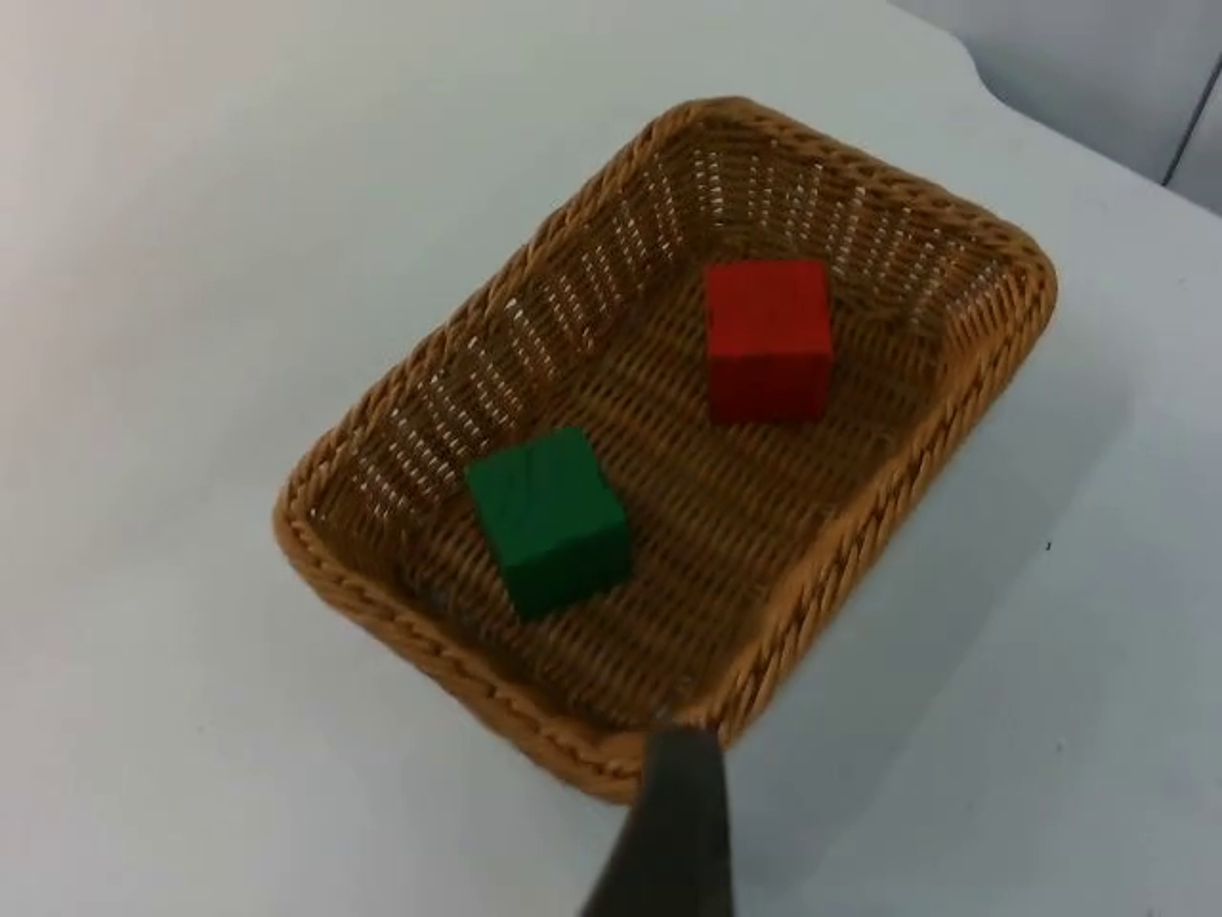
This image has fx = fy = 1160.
Would you advise leaving a smaller empty area for the red cube at pixel [770, 316] than for the brown wicker basket at pixel [760, 524] on a desk?
Yes.
With the brown wicker basket at pixel [760, 524] in the right hand and the red cube at pixel [770, 316] in the left, each pinched across its width, which hand has the smaller gap between its fingers, left arm or right arm?
Left arm.
